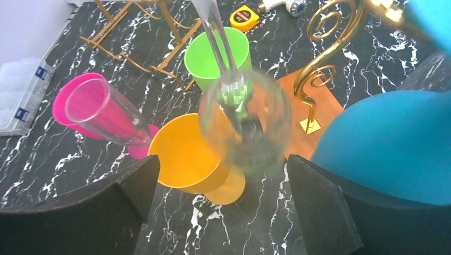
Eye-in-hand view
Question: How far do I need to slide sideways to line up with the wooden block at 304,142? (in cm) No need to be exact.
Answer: 13 right

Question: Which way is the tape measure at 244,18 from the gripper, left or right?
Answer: right

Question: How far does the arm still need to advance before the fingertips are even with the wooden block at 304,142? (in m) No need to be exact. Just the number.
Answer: 0.14

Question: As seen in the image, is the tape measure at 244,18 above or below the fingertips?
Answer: above

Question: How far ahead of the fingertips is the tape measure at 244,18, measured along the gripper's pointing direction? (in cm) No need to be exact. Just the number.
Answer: 43

